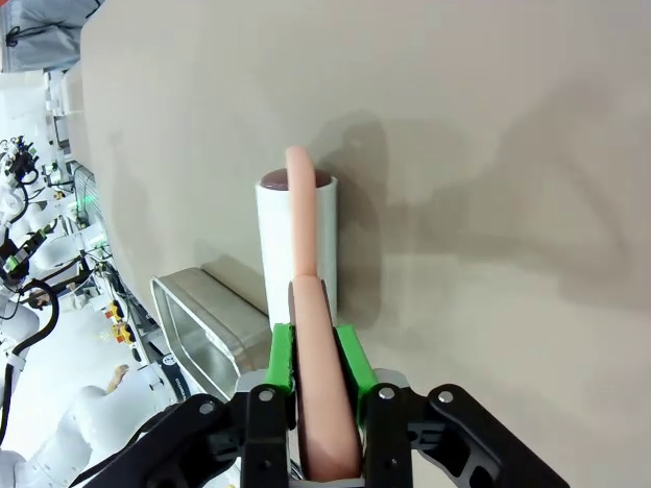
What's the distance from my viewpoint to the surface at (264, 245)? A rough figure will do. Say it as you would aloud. Two hundred fourteen millimetres.
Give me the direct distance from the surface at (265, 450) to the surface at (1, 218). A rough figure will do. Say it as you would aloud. One thousand nine hundred ninety-nine millimetres.
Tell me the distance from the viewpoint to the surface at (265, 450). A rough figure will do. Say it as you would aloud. Eighty-eight millimetres.
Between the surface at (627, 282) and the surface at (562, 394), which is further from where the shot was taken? The surface at (562, 394).
